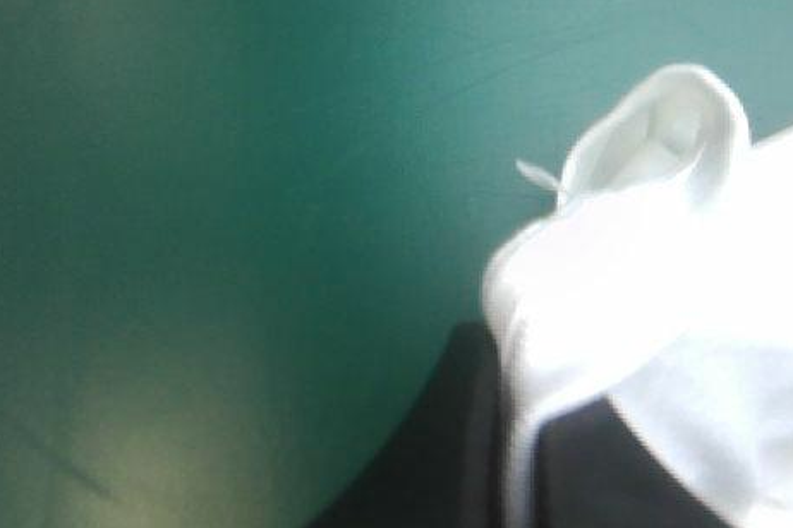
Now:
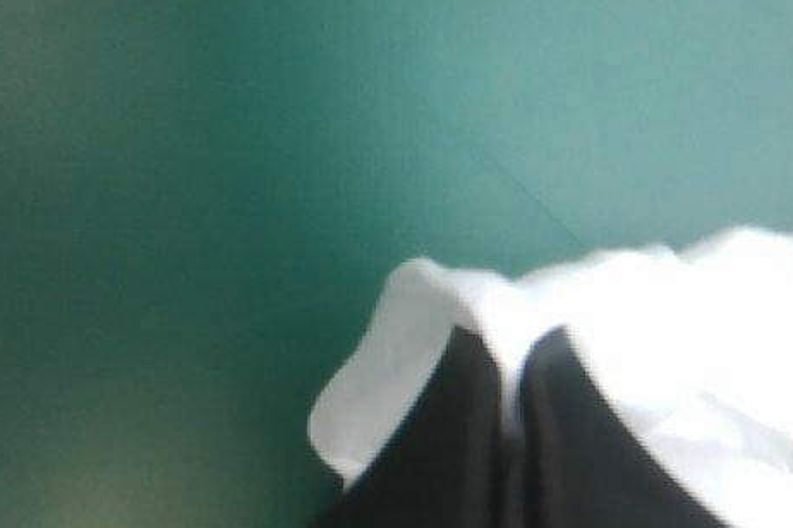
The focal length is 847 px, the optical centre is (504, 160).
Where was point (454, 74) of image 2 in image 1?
out of view
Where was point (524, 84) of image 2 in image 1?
out of view
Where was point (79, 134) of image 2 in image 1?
out of view
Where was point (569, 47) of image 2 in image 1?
out of view
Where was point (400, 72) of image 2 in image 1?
out of view
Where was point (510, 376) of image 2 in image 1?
moved
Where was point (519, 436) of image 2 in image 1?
on the gripper
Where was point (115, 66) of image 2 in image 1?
out of view
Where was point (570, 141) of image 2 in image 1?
out of view
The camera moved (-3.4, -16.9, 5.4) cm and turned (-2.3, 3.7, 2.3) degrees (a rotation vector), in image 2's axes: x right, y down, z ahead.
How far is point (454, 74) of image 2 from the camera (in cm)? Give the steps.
In image 1: out of view, so can't triangulate
Depth by eye ≈ 30.0 cm
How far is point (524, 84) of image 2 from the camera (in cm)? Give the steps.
In image 1: out of view, so can't triangulate
Depth by eye ≈ 30.1 cm
